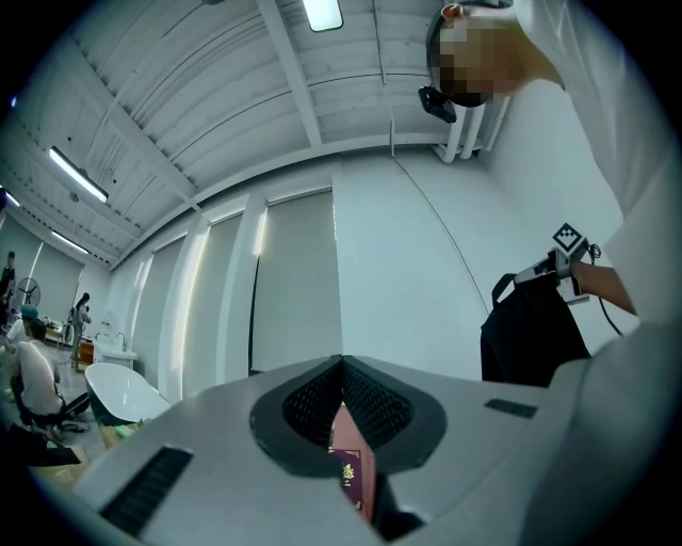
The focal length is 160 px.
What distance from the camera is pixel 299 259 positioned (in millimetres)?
1336

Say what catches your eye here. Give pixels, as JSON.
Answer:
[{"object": "backpack", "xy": [532, 333]}, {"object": "maroon booklet", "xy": [351, 474]}]

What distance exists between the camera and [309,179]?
1.499m

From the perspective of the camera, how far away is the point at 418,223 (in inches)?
39.38

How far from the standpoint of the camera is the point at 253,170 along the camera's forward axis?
1419mm

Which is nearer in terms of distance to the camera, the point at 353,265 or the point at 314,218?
the point at 353,265

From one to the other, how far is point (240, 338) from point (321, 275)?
0.800 meters

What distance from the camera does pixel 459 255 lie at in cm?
86.1

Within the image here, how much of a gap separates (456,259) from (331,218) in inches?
41.94

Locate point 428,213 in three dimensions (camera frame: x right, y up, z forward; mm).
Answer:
(627, 417, 1013)

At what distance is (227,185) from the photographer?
4.979 feet

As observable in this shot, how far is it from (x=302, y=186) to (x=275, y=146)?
1.801ft

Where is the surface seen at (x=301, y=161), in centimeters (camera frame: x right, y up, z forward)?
(-44.2, 127.1, 159.4)

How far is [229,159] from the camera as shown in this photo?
142.5cm

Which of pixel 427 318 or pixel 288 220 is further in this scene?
pixel 288 220

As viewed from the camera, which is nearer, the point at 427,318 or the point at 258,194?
the point at 427,318

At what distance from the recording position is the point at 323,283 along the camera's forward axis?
47.73 inches

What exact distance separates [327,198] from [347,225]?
2.127ft
